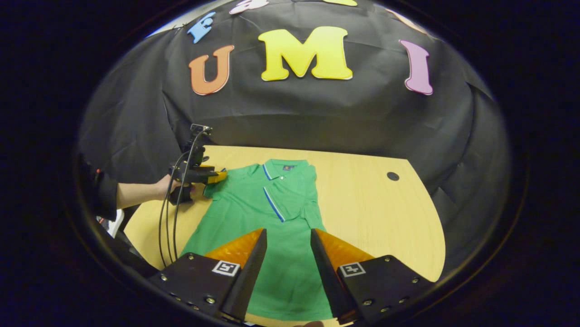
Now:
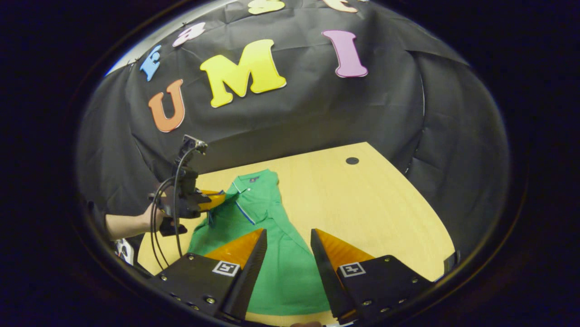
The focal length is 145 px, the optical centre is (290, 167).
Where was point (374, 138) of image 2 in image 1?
[415, 158]
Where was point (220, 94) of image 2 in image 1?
[275, 68]
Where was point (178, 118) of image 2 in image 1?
[219, 83]
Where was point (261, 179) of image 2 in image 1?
[297, 169]
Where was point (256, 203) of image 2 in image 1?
[288, 197]
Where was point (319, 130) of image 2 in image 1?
[369, 134]
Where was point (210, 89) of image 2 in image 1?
[264, 60]
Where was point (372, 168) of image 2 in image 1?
[408, 189]
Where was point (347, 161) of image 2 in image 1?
[388, 174]
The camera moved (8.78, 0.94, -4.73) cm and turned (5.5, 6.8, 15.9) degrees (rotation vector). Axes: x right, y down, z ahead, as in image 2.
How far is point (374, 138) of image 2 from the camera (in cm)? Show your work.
Same point in image 1: (415, 158)
Lens distortion: too large to triangulate
Depth ≈ 62.7 cm
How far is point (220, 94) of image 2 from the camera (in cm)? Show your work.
Same point in image 1: (275, 68)
Lens distortion: too large to triangulate
Depth ≈ 51.1 cm
